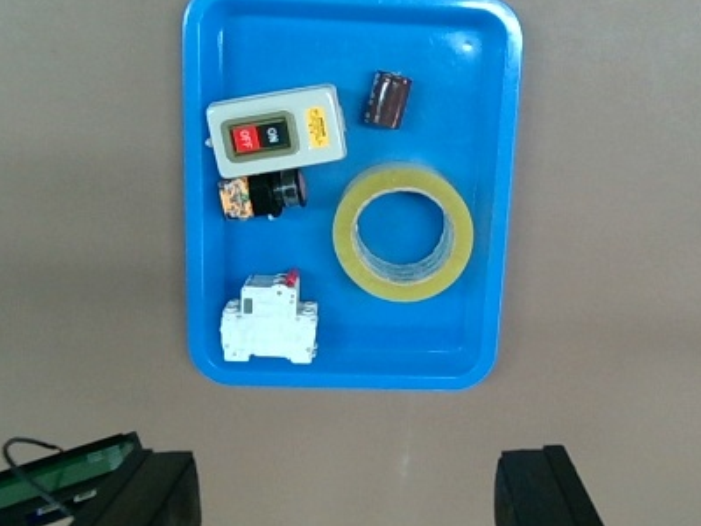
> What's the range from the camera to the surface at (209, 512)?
Approximately 67.2 cm.
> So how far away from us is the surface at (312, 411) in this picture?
Approximately 63.9 cm.
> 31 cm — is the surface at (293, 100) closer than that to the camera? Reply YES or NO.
NO.
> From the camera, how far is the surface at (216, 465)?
Approximately 65.6 cm.
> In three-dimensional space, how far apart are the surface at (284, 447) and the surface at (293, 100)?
Approximately 32.8 cm.
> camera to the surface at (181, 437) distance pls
Approximately 64.8 cm.
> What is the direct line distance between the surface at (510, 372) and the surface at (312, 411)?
Approximately 18.7 cm.
